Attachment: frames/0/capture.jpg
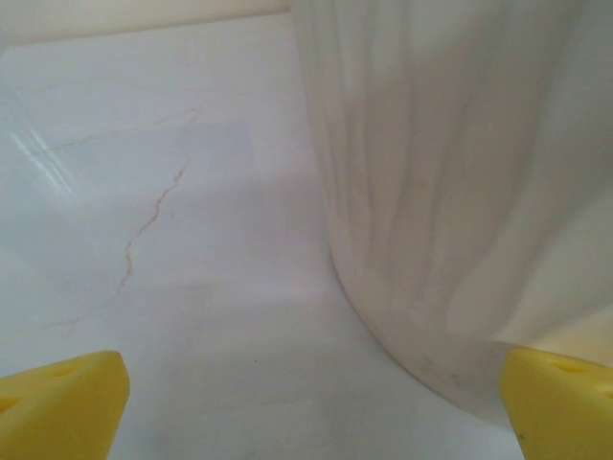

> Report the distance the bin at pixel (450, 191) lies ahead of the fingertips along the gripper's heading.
1.2 cm
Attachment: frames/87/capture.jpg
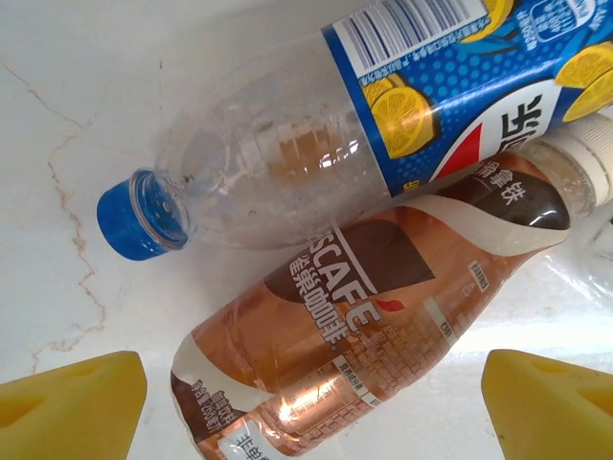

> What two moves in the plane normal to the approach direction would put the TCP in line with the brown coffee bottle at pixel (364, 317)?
right by 1.5 cm / up by 0.3 cm
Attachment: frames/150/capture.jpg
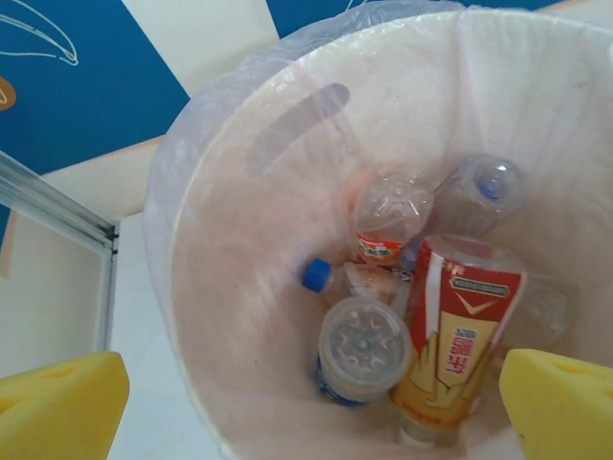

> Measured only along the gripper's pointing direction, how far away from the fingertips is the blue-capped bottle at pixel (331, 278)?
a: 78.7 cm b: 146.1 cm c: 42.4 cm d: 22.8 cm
d
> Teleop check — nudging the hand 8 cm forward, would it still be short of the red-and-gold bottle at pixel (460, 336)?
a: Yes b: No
a
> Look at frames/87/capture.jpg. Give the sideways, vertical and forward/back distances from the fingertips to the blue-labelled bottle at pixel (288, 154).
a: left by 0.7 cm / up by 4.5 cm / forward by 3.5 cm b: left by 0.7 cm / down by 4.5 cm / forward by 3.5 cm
a
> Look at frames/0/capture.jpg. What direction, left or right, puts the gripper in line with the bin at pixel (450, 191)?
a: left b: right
b
